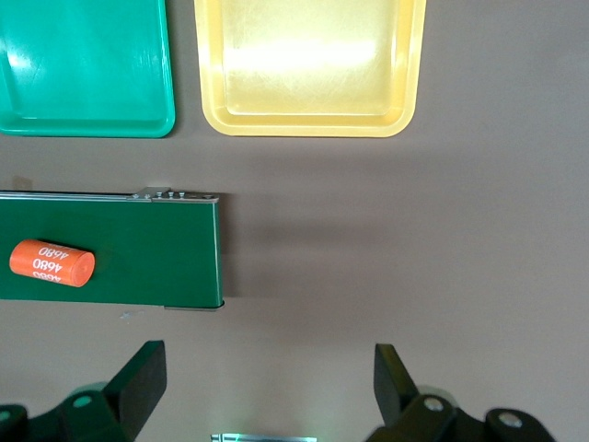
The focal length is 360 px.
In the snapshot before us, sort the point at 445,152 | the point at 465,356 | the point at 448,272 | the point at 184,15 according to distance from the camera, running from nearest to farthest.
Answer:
the point at 184,15
the point at 445,152
the point at 448,272
the point at 465,356

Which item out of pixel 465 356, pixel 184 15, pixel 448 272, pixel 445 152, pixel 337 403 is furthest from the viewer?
pixel 337 403

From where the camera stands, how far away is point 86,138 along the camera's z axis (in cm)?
49.3

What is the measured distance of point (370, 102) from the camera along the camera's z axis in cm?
46.2

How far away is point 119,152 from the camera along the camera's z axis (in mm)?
497

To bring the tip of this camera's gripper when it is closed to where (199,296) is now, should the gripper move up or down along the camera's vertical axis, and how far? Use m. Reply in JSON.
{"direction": "down", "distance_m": 0.041}

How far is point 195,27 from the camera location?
441 millimetres

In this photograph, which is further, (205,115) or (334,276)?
(334,276)

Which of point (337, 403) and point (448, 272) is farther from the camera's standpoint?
point (337, 403)

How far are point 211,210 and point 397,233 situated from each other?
0.871ft

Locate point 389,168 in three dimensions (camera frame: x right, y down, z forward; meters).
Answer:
(0.128, -0.074, 0.489)

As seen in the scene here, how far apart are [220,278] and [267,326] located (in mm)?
142

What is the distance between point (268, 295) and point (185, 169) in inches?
8.95

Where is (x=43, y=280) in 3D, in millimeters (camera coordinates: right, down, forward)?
(-352, 80, 490)

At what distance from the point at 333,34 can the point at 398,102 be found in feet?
0.381

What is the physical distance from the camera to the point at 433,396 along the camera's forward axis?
0.353 feet

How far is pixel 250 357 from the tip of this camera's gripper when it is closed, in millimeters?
476

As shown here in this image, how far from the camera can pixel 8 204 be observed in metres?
0.458

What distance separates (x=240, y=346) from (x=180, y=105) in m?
0.390

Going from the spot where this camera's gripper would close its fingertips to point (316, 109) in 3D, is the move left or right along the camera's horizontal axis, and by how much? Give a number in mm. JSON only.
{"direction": "right", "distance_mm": 36}

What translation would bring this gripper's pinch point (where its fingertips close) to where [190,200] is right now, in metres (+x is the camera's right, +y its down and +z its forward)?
(-0.123, -0.088, 0.283)

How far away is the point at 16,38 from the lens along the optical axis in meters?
0.454

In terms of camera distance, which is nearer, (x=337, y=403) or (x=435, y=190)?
(x=435, y=190)

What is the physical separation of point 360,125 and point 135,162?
31.5 cm

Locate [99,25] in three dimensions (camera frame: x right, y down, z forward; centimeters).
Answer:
(-24.8, -24.9, 44.4)

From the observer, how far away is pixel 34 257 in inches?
17.87

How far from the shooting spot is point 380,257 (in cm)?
53.3
